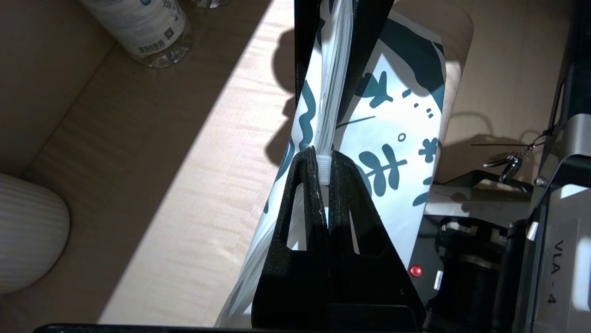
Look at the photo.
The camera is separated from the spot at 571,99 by 33.9 cm.
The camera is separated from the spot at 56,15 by 26.4 cm.
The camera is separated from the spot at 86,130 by 29.5 cm.
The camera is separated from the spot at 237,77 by 29.3 cm.
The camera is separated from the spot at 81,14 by 28.2 cm.
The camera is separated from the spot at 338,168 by 11.0 cm.
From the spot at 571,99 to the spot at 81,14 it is 52.5 cm.
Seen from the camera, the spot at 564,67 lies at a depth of 37.3 cm.
